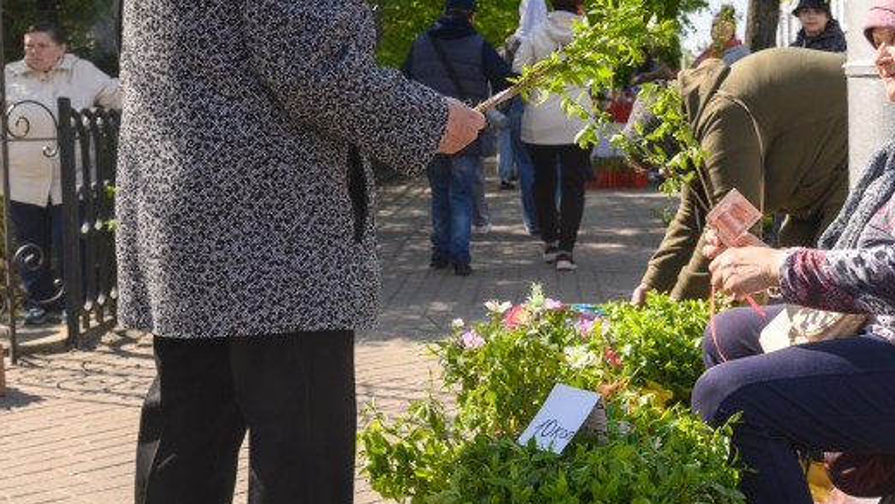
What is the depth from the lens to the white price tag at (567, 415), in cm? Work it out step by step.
Edges: (521, 433), (605, 432)
Actual size parallel to the image plane ~ 18.0 cm
Apparent size = sqrt((605 - 521)**2 + (433 - 432)**2) = 84 px
Focal length ~ 1520 px
Distance = focal length * actual size / apparent size = 1520 * 18.0 / 84 = 325.7 cm
